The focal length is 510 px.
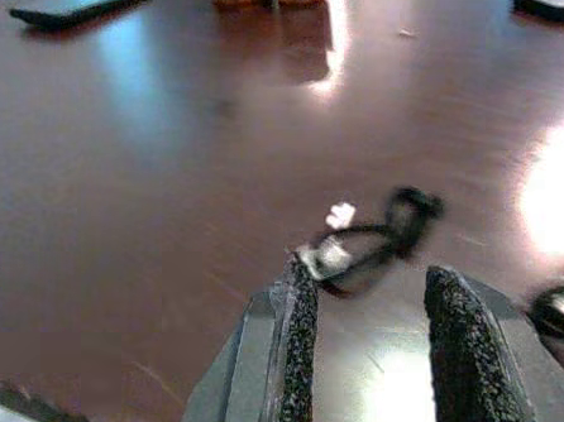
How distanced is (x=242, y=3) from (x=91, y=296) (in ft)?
1.802

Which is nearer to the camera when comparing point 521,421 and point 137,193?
point 521,421

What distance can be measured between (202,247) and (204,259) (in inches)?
0.44

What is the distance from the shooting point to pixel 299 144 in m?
0.349

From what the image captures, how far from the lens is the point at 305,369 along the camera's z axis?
82 millimetres

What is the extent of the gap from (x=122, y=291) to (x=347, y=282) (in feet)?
0.334

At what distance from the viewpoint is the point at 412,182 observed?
0.950 feet

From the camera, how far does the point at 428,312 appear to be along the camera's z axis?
109 millimetres

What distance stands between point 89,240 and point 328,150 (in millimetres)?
154

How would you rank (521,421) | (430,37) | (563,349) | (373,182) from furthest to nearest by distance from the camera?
(430,37) → (373,182) → (563,349) → (521,421)

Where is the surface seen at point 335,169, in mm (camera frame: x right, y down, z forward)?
(33, -25, 313)

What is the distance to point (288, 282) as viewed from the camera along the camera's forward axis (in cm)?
9.8

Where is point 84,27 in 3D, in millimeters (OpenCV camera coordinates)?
(-238, -222, 646)

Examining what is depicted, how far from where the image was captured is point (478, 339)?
80 millimetres

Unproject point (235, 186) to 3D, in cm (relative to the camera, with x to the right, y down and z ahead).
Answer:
(-2.7, -1.5, 30.9)

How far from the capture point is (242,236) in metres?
0.264

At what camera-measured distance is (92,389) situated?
0.191m

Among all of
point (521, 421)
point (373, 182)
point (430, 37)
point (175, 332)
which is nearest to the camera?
point (521, 421)

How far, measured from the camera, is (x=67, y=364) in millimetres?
203

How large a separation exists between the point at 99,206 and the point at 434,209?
0.189m

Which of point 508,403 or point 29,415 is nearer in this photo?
point 508,403

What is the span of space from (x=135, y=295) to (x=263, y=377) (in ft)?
0.560

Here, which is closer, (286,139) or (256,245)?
(256,245)
